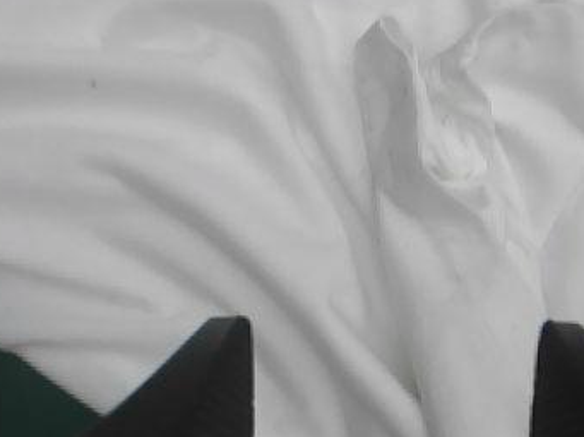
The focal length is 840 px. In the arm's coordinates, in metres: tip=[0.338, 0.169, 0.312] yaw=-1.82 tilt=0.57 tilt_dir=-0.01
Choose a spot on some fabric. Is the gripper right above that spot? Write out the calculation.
Fabric: at (398, 89)
Spot straight below the gripper: (465, 344)
Offset right in the image ~ -0.026 m
Offset up in the image ~ 0.100 m
Image right, in the arm's axes = (cos(yaw), sin(yaw)) = (cos(-1.82), sin(-1.82)) = (-0.247, -0.969)
Image up, in the arm's axes = (-sin(yaw), cos(yaw)) = (0.969, -0.247)
Move = offset right * image right + offset up * image up = -0.026 * (-0.247, -0.969) + 0.100 * (0.969, -0.247) = (0.103, 0.000) m
Goal = tip + move = (0.338, 0.169) + (0.103, 0.000) = (0.441, 0.169) m
Length of the move = sqrt(0.103**2 + 0.000**2) = 0.103 m
Lined up (within 0.02 m)? 0.103 >= 0.02, so no
